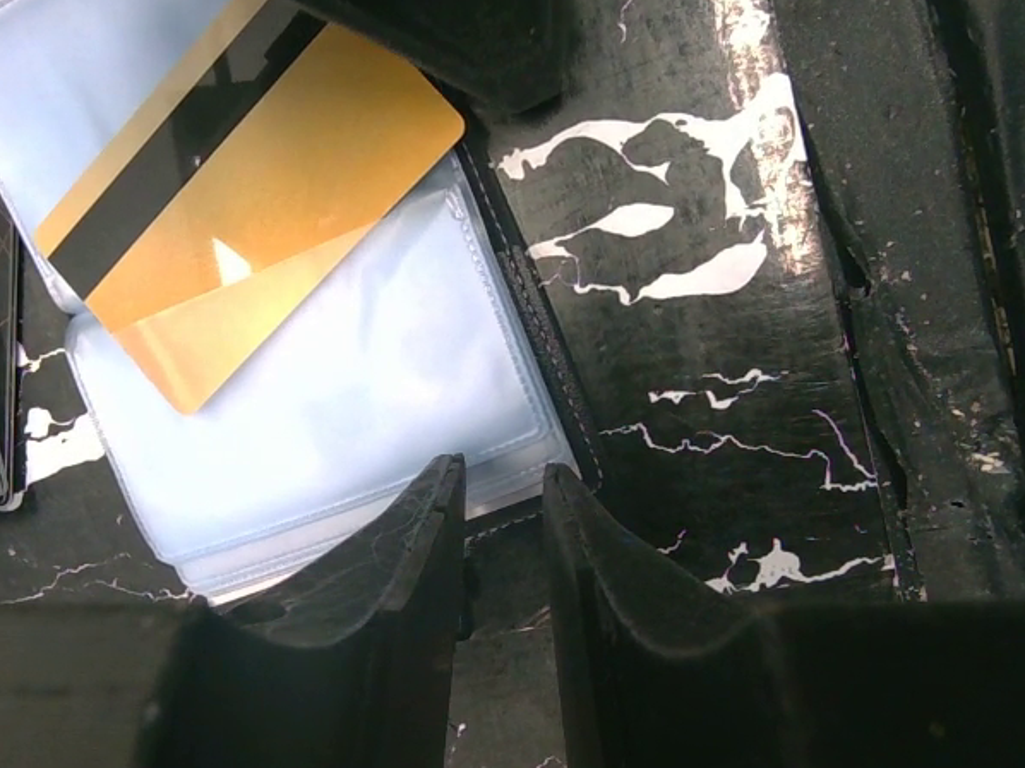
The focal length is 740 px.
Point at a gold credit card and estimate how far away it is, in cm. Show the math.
Pixel: (295, 126)
Endpoints: (150, 98), (330, 271)
Size in pixels = sqrt((330 - 150)**2 + (271 - 98)**2) = 250 px
Physical size ~ 5.3 cm
Depth = focal length * physical size / size in pixels = 740 * 5.3 / 250 = 15.7 cm
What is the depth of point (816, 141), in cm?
14.6
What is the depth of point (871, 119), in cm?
14.6
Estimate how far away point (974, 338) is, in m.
0.15
